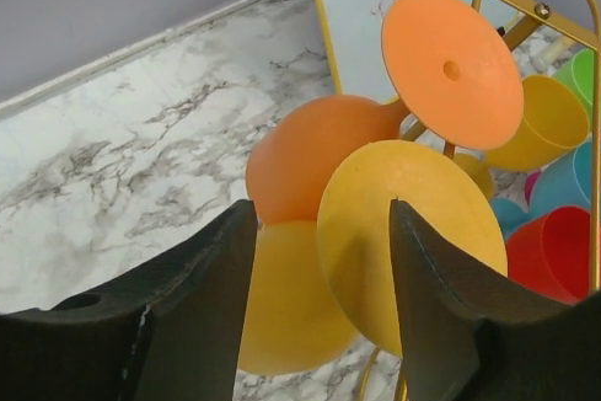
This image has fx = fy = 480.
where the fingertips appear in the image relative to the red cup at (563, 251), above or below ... above
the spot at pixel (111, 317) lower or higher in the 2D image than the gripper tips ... lower
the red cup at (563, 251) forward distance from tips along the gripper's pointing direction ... 14.0 cm
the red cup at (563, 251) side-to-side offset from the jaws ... 21.8 cm right
